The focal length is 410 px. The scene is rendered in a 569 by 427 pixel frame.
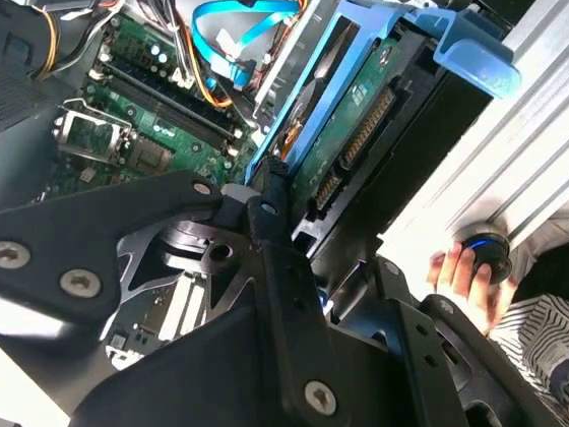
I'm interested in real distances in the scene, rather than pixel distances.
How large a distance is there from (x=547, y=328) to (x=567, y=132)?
461 millimetres

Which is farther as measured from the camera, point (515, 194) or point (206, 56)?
point (515, 194)

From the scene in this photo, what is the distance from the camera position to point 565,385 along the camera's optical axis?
0.648m

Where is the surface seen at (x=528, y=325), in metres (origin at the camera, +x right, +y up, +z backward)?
(0.478, -0.220, -0.780)

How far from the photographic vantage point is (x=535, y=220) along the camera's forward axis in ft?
1.631

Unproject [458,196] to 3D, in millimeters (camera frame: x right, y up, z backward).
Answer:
(207, 20, -481)

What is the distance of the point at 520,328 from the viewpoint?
0.797 metres

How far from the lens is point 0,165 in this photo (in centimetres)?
33.0

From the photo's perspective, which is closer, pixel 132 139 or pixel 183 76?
pixel 183 76

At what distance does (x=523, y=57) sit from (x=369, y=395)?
0.439 m

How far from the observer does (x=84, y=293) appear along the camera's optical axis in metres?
0.066

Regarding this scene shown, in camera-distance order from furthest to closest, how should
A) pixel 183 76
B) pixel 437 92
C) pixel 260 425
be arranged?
pixel 183 76 → pixel 437 92 → pixel 260 425

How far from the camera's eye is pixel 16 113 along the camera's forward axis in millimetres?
333

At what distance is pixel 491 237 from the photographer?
48.5 centimetres

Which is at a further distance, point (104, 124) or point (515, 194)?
point (515, 194)

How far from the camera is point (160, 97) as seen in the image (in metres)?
0.399

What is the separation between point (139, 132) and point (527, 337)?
788mm

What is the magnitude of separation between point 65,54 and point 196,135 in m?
0.147

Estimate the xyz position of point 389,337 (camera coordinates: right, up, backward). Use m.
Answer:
(0.025, -0.029, -0.094)

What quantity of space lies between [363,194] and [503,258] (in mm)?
429

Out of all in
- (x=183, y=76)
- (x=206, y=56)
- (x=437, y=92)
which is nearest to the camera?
(x=437, y=92)

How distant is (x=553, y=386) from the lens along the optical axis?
0.677 meters

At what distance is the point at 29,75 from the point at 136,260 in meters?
0.391
